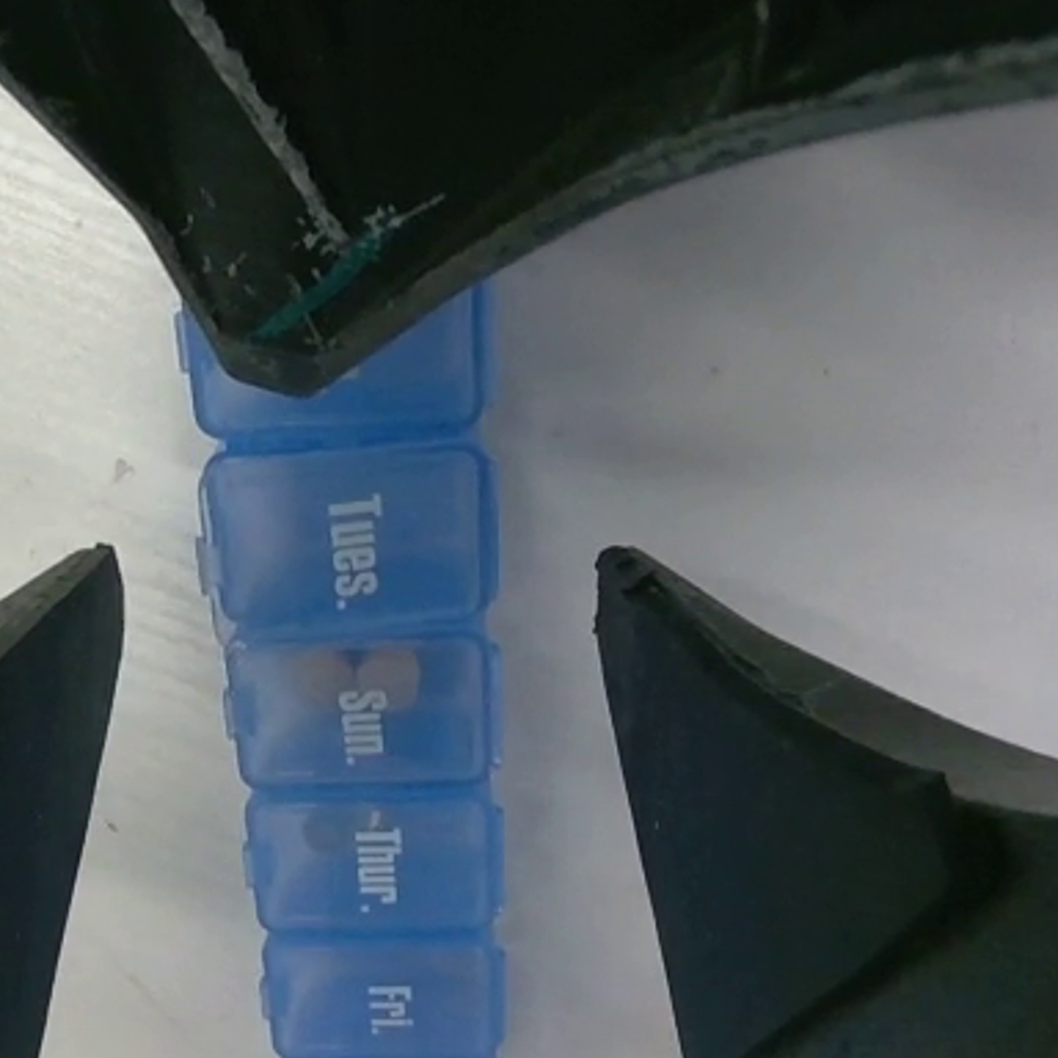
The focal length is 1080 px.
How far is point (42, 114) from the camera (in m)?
0.094
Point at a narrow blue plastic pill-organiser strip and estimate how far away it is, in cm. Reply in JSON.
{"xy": [351, 533], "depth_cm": 14.5}
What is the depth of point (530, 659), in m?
0.179
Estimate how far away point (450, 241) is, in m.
0.094
